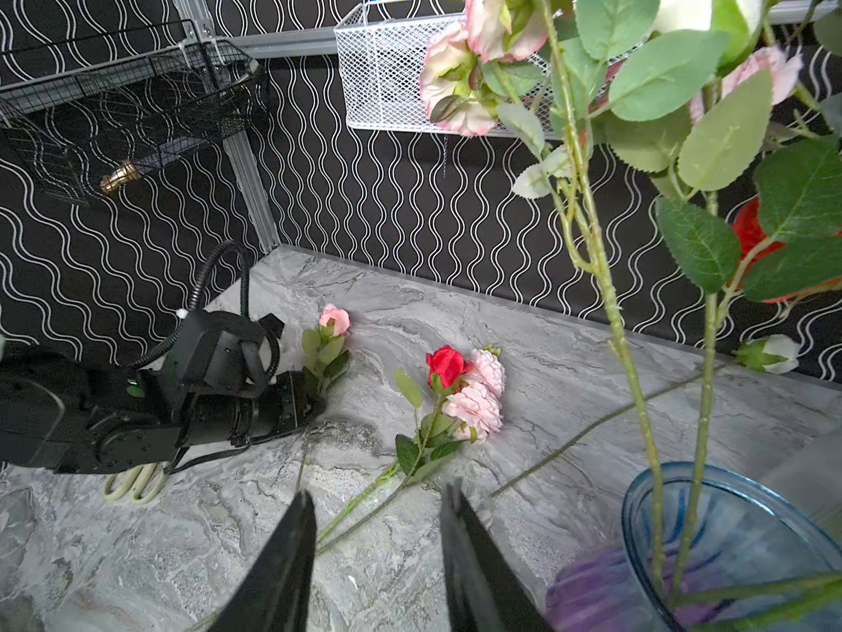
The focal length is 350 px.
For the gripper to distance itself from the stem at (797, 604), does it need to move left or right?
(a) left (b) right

(a)

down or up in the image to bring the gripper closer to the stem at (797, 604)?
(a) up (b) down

(b)

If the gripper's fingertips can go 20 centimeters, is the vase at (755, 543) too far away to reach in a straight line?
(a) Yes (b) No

(a)

